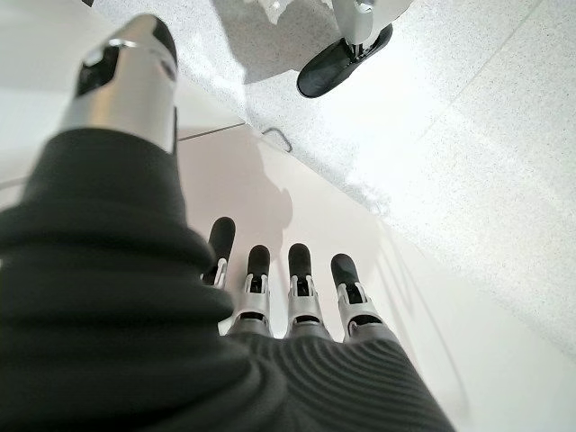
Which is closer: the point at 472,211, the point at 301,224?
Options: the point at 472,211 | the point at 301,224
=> the point at 301,224
